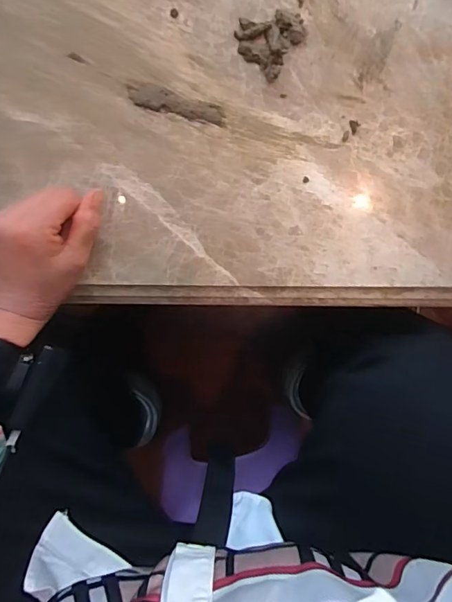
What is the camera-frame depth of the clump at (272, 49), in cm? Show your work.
Edges: (285, 10), (247, 62)
Actual span parallel to the image plane: about 5.3 cm
Apparent span = sqrt((285 - 247)^2 + (62 - 10)^2) = 64 px
Focal length: about 480 px
Distance = focal length * actual span / apparent span = 480 * 5.3 / 64 = 39.8 cm
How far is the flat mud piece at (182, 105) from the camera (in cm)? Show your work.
Edges: (127, 91), (226, 117)
Actual span parallel to the image plane: about 8.5 cm
Apparent span = sqrt((226 - 127)^2 + (117 - 91)^2) = 102 px
Distance = focal length * actual span / apparent span = 480 * 8.5 / 102 = 40.0 cm
